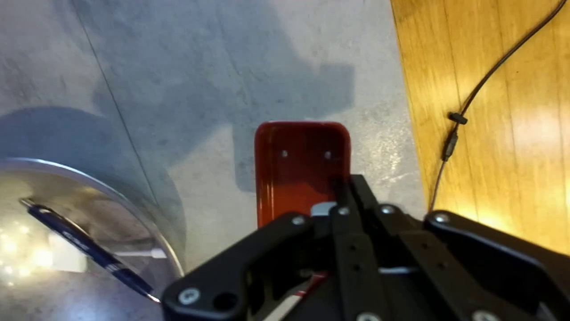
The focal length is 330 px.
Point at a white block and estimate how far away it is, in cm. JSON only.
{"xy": [66, 256], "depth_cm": 28.8}
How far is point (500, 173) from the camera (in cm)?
105.5
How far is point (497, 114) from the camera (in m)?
1.00
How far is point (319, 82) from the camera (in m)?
0.25
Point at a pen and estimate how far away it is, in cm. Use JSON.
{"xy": [88, 248], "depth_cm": 26.3}
